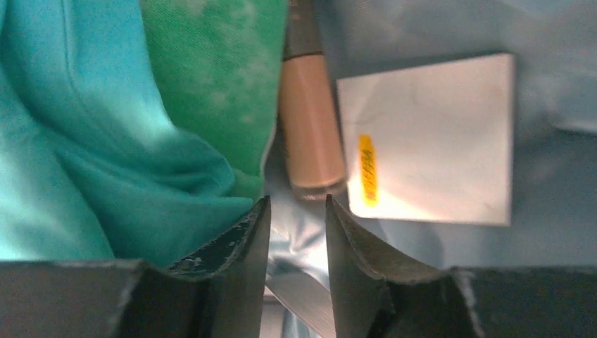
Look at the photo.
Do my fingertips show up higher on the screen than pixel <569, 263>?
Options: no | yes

yes

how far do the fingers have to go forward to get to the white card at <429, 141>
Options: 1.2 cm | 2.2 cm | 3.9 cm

2.2 cm

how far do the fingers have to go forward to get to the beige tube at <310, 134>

2.2 cm

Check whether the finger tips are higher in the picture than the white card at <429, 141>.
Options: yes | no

no

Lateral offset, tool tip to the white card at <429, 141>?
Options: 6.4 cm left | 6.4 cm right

6.4 cm right

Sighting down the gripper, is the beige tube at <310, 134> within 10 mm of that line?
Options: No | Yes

No

